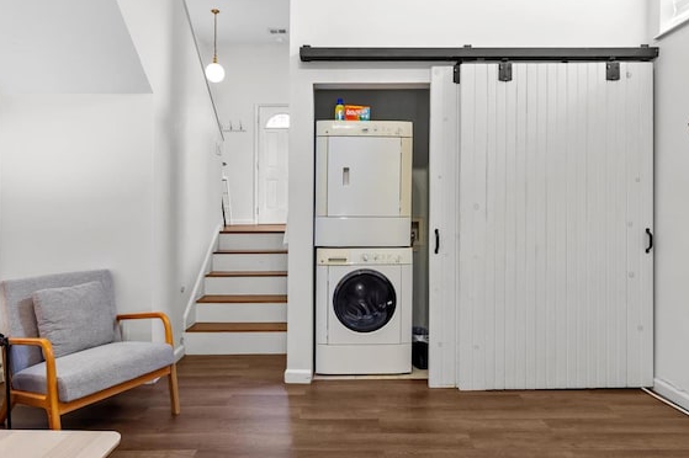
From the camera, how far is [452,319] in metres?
3.48

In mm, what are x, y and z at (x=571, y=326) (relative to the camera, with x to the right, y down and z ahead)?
(1494, 645, 3408)

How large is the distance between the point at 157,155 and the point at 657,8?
349 cm

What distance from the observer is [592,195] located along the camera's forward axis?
133 inches

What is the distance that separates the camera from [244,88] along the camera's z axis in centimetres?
742

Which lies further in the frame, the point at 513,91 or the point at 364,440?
the point at 513,91

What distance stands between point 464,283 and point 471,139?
37.6 inches

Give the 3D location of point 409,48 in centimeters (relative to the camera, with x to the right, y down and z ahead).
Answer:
(44, -122, 345)

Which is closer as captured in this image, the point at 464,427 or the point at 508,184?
the point at 464,427

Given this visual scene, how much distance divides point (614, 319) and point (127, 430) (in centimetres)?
304

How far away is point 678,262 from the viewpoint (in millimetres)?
3147

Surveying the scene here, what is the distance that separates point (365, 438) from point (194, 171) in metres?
2.96

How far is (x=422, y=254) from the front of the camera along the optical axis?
4.40m

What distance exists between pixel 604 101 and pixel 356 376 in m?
2.50

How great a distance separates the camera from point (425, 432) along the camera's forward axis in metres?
2.75

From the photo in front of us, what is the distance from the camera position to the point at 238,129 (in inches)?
292

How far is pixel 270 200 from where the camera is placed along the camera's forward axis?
7.54 m

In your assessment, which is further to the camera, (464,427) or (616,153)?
(616,153)

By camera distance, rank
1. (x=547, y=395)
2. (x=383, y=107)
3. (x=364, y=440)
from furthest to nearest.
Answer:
(x=383, y=107)
(x=547, y=395)
(x=364, y=440)

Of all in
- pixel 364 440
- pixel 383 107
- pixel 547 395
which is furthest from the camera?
pixel 383 107

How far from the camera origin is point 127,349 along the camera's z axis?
293 centimetres

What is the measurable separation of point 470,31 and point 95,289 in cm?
295

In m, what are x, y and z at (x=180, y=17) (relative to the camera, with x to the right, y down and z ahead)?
(-1.36, -1.76, 4.27)
